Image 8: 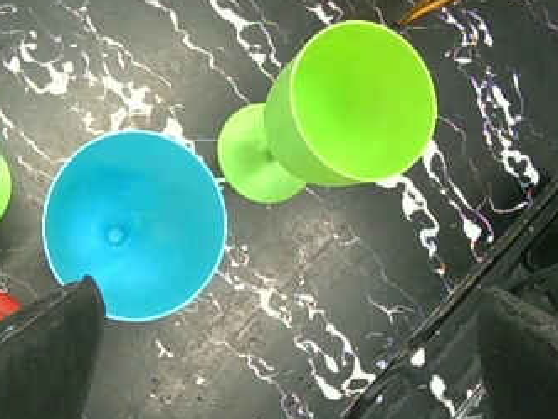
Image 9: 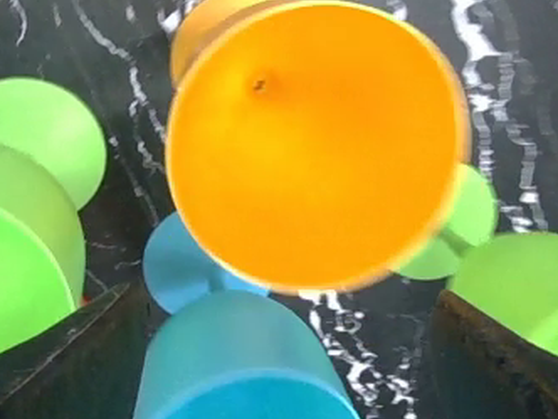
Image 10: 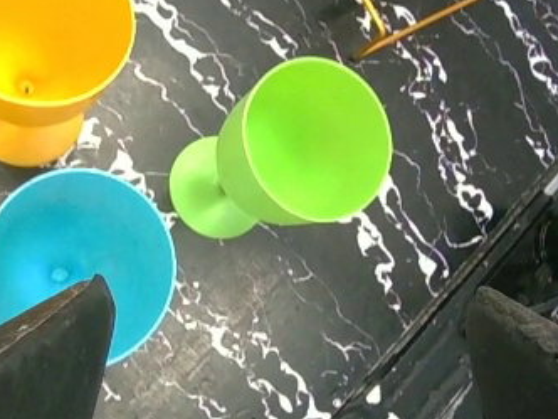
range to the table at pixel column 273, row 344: 19.0 inches.
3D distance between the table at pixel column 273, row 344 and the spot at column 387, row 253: 4.7 inches.
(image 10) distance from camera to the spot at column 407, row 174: 21.4 inches.
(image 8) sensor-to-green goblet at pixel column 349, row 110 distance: 15.7 inches.
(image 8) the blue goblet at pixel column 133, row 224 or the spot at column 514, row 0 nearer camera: The blue goblet at pixel column 133, row 224.
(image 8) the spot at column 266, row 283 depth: 19.0 inches.
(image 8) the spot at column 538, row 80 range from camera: 22.8 inches.
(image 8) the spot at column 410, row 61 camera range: 13.7 inches.
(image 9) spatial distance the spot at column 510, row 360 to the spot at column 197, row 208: 4.5 inches.
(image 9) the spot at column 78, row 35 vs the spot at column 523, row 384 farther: The spot at column 78, row 35.
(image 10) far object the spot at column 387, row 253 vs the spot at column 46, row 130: The spot at column 387, row 253.
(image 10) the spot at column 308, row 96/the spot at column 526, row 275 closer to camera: The spot at column 308, row 96.
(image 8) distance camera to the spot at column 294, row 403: 19.0 inches.
